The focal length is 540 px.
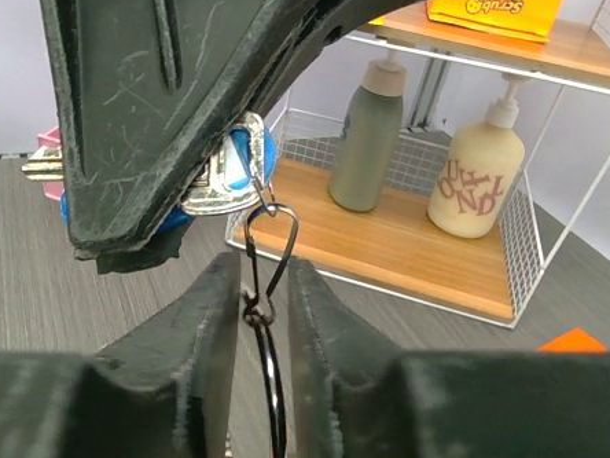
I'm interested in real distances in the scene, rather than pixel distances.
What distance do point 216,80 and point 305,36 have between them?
0.031m

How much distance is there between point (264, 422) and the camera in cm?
40.7

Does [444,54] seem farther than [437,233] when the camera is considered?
No

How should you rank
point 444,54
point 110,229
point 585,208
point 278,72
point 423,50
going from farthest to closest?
point 585,208 > point 444,54 > point 423,50 > point 278,72 > point 110,229

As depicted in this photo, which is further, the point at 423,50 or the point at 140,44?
the point at 423,50

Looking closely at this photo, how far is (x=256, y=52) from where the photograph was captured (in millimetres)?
107

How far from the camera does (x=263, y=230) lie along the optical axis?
0.574 m

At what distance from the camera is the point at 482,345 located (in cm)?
51.5

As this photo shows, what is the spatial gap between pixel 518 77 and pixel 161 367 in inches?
21.47

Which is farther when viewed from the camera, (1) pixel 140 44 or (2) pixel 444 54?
(2) pixel 444 54

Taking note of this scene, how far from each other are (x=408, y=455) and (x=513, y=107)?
1.901ft

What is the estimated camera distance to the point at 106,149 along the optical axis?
105mm

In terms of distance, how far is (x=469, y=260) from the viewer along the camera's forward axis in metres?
0.599

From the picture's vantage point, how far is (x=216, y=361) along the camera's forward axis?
0.104 m

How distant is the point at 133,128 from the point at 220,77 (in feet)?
0.066

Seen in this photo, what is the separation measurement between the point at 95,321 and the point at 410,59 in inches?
26.18

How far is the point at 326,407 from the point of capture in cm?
6.5

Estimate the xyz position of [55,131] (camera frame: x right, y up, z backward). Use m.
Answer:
(-0.263, 0.103, -0.546)

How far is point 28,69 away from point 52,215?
0.675 ft

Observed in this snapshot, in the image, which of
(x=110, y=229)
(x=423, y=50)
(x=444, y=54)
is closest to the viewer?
(x=110, y=229)

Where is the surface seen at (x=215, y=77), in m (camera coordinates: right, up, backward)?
(-0.018, 0.031, -0.108)

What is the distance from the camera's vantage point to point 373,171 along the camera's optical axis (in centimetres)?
60.1

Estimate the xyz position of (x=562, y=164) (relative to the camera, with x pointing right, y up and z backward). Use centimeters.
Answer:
(34.5, 8.7, -73.7)
